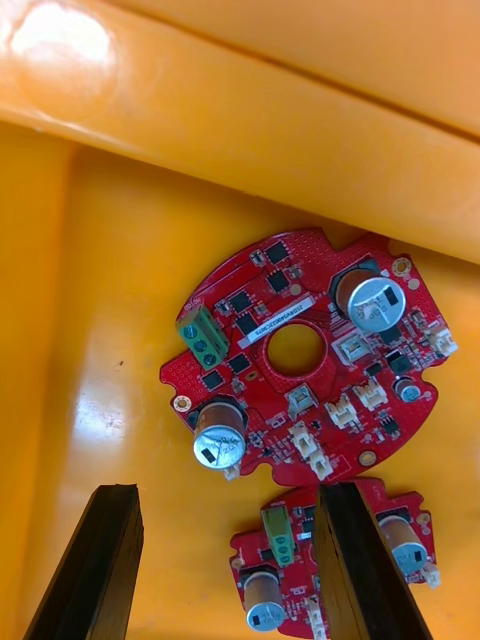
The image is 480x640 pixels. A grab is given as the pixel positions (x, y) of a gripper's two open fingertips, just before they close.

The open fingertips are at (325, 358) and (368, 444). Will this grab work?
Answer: Yes

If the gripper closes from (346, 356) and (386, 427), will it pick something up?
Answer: Yes

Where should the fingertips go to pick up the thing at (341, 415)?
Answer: [[331, 367], [375, 430]]

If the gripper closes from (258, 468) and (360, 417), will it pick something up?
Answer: No

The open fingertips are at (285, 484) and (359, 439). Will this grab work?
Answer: Yes

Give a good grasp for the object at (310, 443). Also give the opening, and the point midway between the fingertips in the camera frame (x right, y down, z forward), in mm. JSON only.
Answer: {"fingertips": [[274, 377], [341, 508]], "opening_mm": 59, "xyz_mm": [28, 47, 136]}

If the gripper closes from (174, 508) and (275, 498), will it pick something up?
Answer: No

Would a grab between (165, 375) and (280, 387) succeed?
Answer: No

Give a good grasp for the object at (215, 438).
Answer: [[165, 423], [277, 428]]

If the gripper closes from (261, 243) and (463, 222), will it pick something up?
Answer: No

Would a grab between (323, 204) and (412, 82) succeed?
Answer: No

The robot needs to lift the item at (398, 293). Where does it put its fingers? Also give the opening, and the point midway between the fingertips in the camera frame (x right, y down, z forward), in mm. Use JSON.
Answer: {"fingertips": [[321, 344], [401, 241]], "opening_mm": 39, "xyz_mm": [39, -5, 119]}

